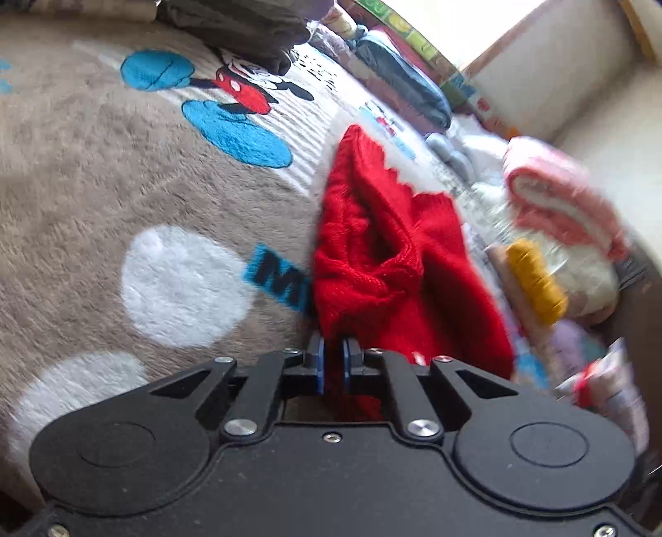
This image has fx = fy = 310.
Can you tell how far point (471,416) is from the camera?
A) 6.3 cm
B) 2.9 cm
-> A
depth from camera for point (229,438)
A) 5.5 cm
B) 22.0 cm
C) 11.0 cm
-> A
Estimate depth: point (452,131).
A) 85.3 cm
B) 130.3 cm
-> B
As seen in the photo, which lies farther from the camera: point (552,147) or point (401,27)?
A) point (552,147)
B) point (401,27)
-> A
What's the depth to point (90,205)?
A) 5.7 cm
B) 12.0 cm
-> B
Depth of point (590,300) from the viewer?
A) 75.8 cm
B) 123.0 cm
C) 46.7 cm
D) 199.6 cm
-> A
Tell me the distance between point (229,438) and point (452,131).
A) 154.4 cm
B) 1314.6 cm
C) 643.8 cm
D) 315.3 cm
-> A
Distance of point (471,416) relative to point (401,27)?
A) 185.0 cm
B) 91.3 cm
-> A
